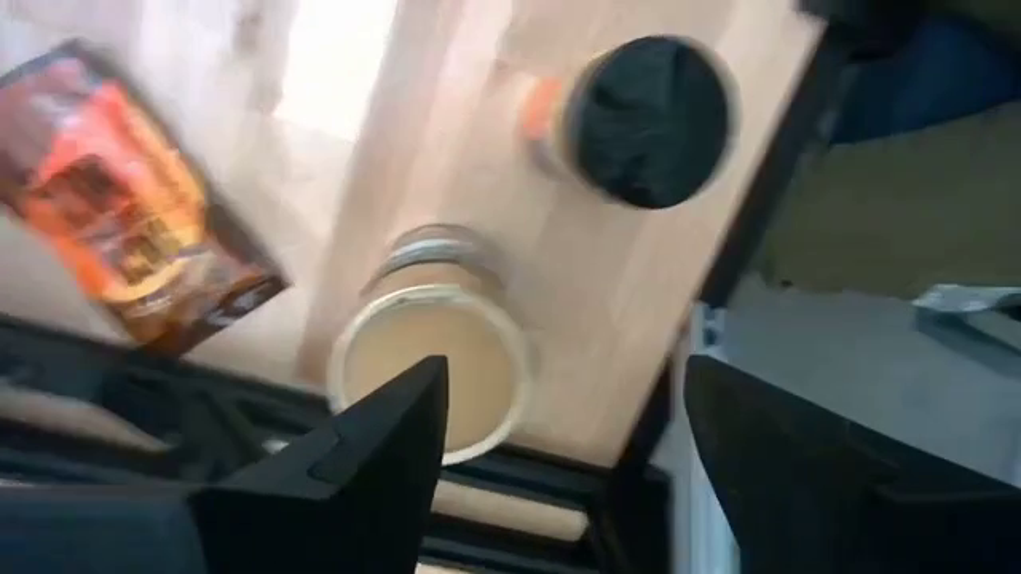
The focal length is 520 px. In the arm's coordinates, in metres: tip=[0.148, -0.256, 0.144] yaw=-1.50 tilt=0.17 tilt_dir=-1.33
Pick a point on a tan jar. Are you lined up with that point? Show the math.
Tan jar: at (477, 361)
Spot straight below the gripper: (484, 235)
Error right in the image ~ -0.014 m
Error up in the image ~ -0.014 m
Image right, in the arm's axes = (cos(yaw), sin(yaw)) = (cos(-1.50), sin(-1.50)) = (0.071, -0.997)
Image up, in the arm's axes = (-sin(yaw), cos(yaw)) = (0.997, 0.071)
Move = error right * image right + error up * image up = -0.014 * (0.071, -0.997) + (-0.014) * (0.997, 0.071) = (-0.015, 0.013) m
New position = tip + move = (0.148, -0.256) + (-0.015, 0.013) = (0.133, -0.243) m
Distance to move = sqrt((-0.015)**2 + 0.013**2) = 0.01985 m
Lined up (within 0.02 m)? 0.01985 < 0.02, so yes
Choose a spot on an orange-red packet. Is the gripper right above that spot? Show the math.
Orange-red packet: at (137, 201)
Spot straight below the gripper: (484, 235)
Error right in the image ~ -0.148 m
Error up in the image ~ 0.022 m
Image right, in the arm's axes = (cos(yaw), sin(yaw)) = (cos(-1.50), sin(-1.50)) = (0.071, -0.997)
Image up, in the arm's axes = (-sin(yaw), cos(yaw)) = (0.997, 0.071)
Move = error right * image right + error up * image up = -0.148 * (0.071, -0.997) + 0.022 * (0.997, 0.071) = (0.011, 0.149) m
New position = tip + move = (0.148, -0.256) + (0.011, 0.149) = (0.159, -0.107) m
Distance to move = sqrt(0.011**2 + 0.149**2) = 0.149 m
Lined up (within 0.02 m)? 0.149 >= 0.02, so no
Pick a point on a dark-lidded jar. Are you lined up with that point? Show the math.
Dark-lidded jar: at (648, 118)
Spot straight below the gripper: (484, 235)
Error right in the image ~ 0.032 m
Error up in the image ~ 0.053 m
Image right, in the arm's axes = (cos(yaw), sin(yaw)) = (cos(-1.50), sin(-1.50)) = (0.071, -0.997)
Image up, in the arm's axes = (-sin(yaw), cos(yaw)) = (0.997, 0.071)
Move = error right * image right + error up * image up = 0.032 * (0.071, -0.997) + 0.053 * (0.997, 0.071) = (0.055, -0.028) m
New position = tip + move = (0.148, -0.256) + (0.055, -0.028) = (0.203, -0.284) m
Distance to move = sqrt(0.055**2 + (-0.028)**2) = 0.062 m
Lined up (within 0.02 m)? 0.062 >= 0.02, so no
